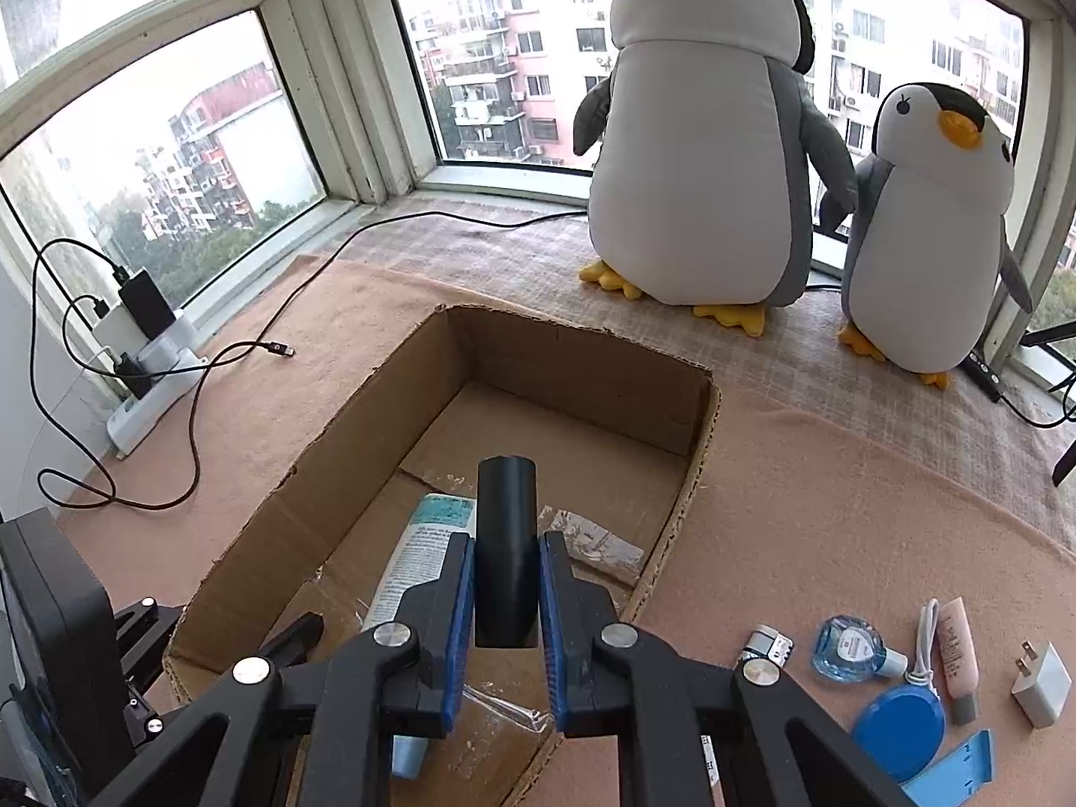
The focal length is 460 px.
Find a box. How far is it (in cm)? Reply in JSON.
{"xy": [613, 418], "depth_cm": 25.5}
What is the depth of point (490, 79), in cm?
41.3
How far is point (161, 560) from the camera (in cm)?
26.6
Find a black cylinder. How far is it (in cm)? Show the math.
Location: (504, 547)
Endpoints: (505, 456), (507, 647)
Size in the image = sqrt((507 - 505)**2 + (647 - 456)**2) = 191 px
Actual size ~ 5.1 cm
Distance = focal length * actual size / size in the image = 460 * 5.1 / 191 = 12.3 cm
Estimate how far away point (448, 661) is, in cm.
7.5
